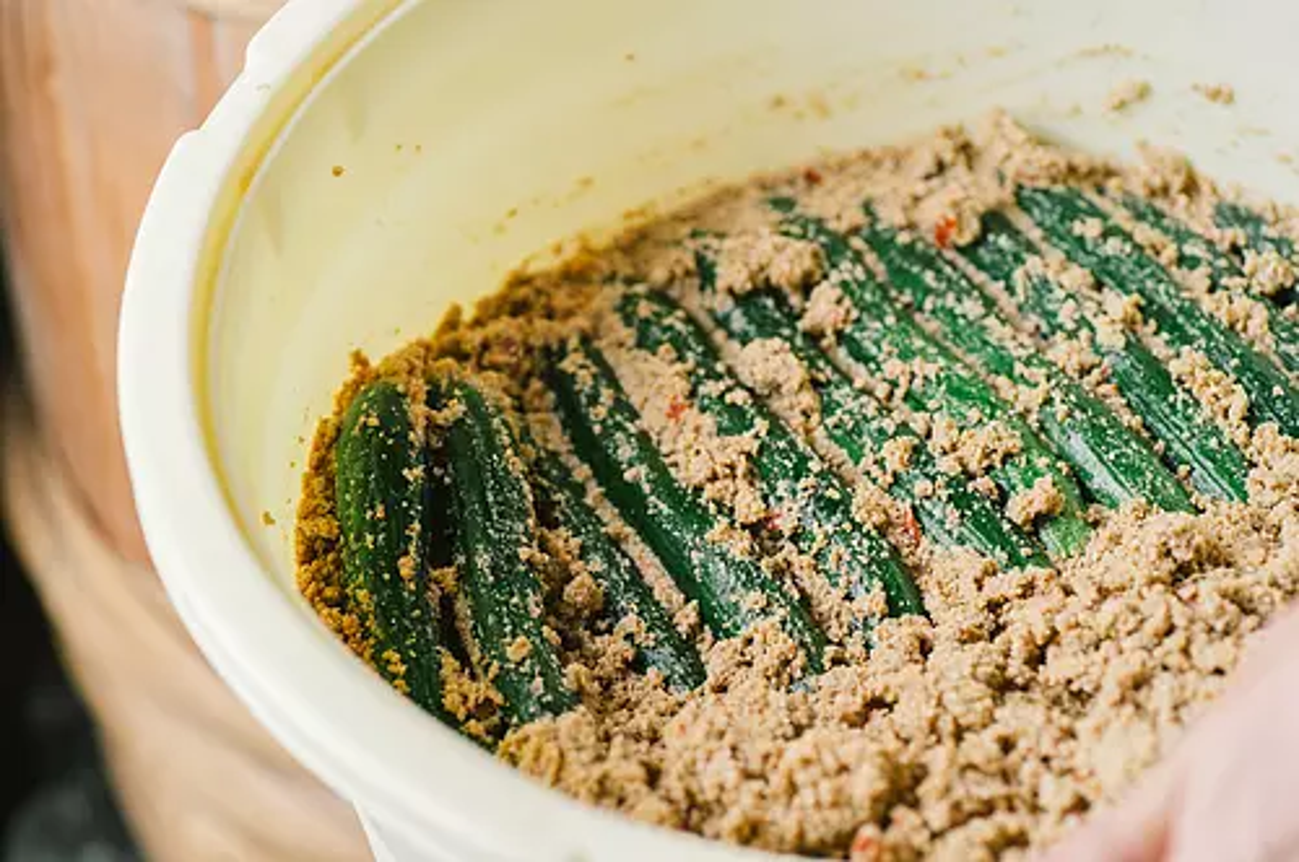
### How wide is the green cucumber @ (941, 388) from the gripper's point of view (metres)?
About 0.023 metres.

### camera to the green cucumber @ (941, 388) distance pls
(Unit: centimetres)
About 86.8 centimetres.

